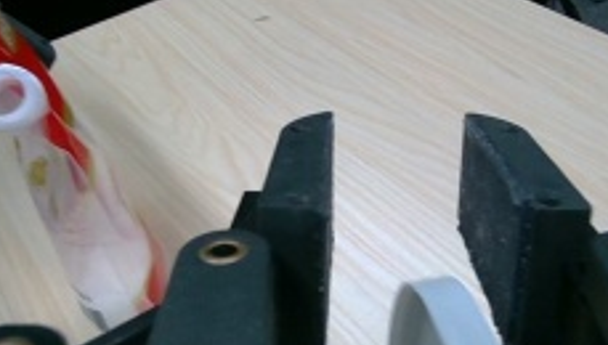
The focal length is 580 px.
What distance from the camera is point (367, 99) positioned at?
46.7cm

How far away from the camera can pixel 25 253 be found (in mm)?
388

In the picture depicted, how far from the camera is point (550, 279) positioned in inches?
2.93

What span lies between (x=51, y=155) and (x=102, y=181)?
31mm

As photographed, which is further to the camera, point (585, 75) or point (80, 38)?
point (80, 38)

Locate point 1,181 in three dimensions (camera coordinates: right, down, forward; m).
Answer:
(-0.218, 0.006, 0.437)

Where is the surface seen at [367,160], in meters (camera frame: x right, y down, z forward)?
(0.047, -0.009, 0.418)

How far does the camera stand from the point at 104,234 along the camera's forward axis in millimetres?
259

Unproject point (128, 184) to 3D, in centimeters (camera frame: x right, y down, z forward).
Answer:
(-12.4, 0.8, 42.3)

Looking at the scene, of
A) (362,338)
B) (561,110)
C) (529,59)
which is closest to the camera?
(362,338)

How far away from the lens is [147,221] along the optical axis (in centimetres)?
39.8

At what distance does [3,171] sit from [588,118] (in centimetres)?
44.3

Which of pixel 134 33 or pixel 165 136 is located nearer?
pixel 165 136

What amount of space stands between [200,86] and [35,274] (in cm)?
19.8

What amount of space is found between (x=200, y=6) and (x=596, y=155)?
402 mm

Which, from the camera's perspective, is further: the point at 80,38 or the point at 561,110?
the point at 80,38

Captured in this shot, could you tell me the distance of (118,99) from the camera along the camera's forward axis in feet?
1.620

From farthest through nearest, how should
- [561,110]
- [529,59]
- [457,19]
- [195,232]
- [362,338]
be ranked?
[457,19], [529,59], [561,110], [195,232], [362,338]

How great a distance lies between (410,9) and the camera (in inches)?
21.94

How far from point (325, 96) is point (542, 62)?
0.636 feet

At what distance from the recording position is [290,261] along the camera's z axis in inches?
2.93

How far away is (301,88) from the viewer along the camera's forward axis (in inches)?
19.03

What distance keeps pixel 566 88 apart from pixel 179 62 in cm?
33.7
